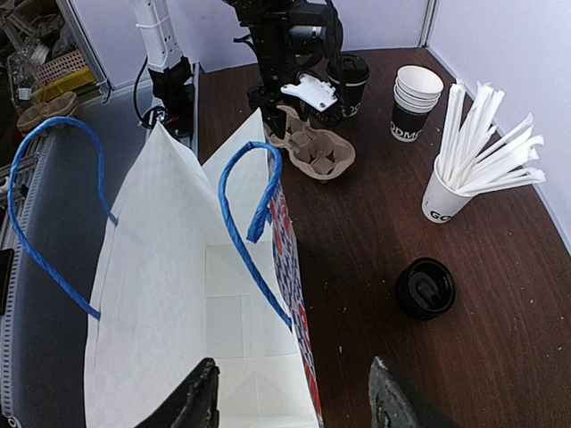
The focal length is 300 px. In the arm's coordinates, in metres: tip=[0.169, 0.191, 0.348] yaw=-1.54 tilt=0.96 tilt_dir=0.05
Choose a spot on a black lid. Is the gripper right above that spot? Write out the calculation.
Black lid: pixel (426, 284)
Where the gripper would land: (300, 377)
Offset right in the image ≈ 0.191 m
Offset up in the image ≈ 0.119 m
Image right, in the arm's axes = (cos(yaw), sin(yaw)) = (cos(-1.54), sin(-1.54)) = (0.031, -1.000)
Image up, in the arm's axes = (-sin(yaw), cos(yaw)) = (1.000, 0.031)
Move = offset right * image right + offset up * image up = 0.191 * (0.031, -1.000) + 0.119 * (1.000, 0.031) = (0.125, -0.187) m
Target = tip + move = (0.169, 0.191) + (0.125, -0.187) = (0.294, 0.004) m
Distance to move = sqrt(0.125^2 + (-0.187)^2) = 0.225 m
Lined up (within 0.02 m)? 0.225 >= 0.02, so no
